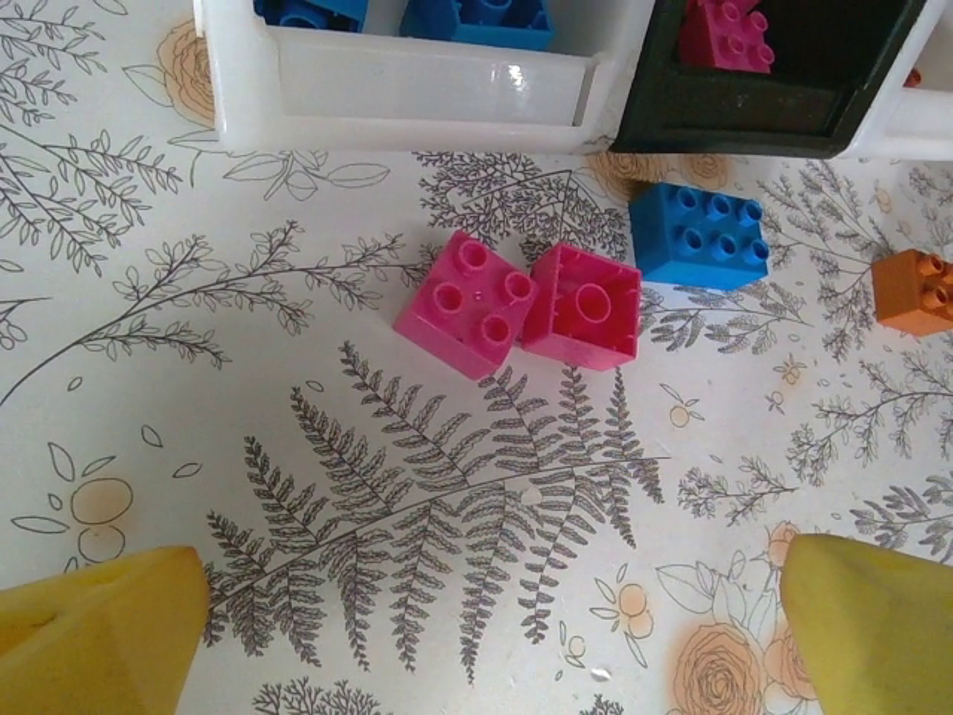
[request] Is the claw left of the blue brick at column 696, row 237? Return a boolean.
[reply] true
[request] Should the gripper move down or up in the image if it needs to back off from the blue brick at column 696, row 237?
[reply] down
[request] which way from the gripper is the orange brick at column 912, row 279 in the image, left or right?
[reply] right
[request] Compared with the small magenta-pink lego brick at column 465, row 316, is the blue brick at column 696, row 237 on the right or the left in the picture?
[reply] right
